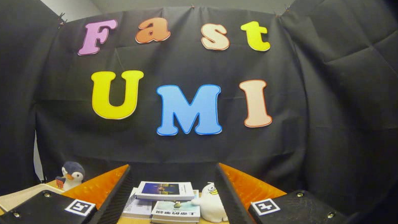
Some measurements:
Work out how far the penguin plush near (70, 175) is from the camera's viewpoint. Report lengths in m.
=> 0.468 m
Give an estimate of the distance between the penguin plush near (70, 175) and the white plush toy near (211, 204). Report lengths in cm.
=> 55.9 cm
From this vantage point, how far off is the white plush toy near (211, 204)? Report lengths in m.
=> 0.510 m
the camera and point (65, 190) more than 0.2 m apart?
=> yes
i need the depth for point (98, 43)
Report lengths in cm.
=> 92.6 cm
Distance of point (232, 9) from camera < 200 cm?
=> yes
